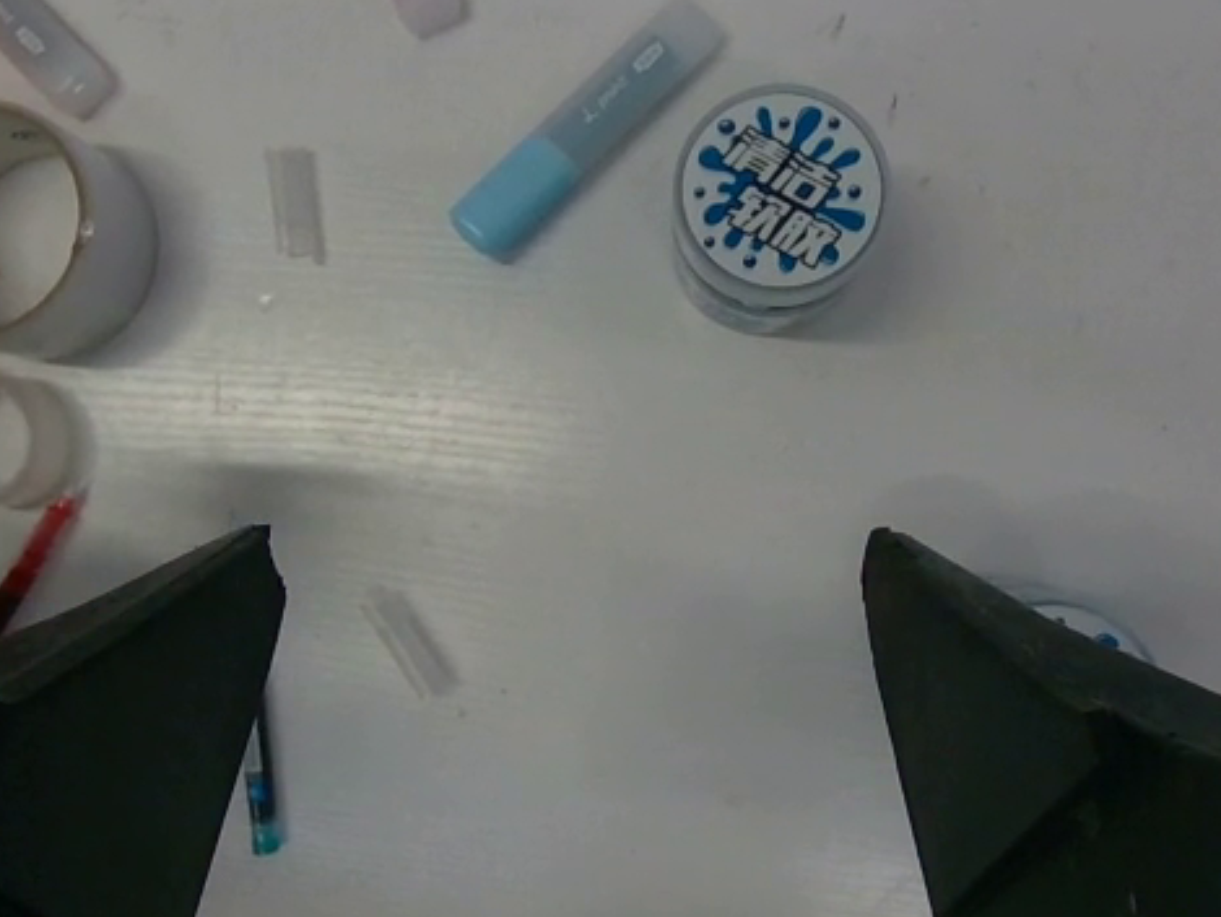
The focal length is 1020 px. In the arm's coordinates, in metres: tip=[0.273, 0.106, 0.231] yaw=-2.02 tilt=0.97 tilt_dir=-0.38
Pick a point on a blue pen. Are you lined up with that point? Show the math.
Blue pen: pixel (523, 190)
Spot straight below the gripper: (655, 535)
Offset right in the image ≈ -0.045 m
Offset up in the image ≈ 0.121 m
Image right, in the arm's axes = (cos(yaw), sin(yaw)) = (cos(-2.02), sin(-2.02)) = (-0.434, -0.901)
Image up, in the arm's axes = (-sin(yaw), cos(yaw)) = (0.901, -0.434)
Move = offset right × image right + offset up × image up = -0.045 × (-0.434, -0.901) + 0.121 × (0.901, -0.434) = (0.129, -0.012) m
Goal = tip + move = (0.273, 0.106) + (0.129, -0.012) = (0.402, 0.094) m
Distance to move = √(0.129² + (-0.012)²) = 0.130 m
Lined up (within 0.02 m)? 0.130 ≥ 0.02, so no
